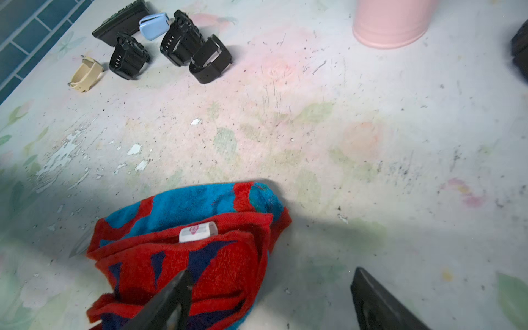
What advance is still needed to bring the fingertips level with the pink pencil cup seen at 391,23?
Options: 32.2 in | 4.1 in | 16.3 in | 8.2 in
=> 8.2 in
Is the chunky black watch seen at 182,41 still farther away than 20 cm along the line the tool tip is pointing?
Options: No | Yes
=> Yes
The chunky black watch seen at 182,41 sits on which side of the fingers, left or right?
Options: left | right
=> left
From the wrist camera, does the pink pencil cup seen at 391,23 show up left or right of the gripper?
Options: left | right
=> right
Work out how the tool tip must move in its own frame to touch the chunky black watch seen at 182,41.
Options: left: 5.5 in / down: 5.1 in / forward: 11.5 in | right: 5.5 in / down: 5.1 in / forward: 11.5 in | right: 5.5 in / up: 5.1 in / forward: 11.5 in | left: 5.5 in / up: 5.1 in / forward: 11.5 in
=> left: 5.5 in / up: 5.1 in / forward: 11.5 in
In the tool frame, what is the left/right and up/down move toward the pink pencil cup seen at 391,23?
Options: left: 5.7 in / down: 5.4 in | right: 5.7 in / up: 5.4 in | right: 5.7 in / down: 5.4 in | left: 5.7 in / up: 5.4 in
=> right: 5.7 in / up: 5.4 in
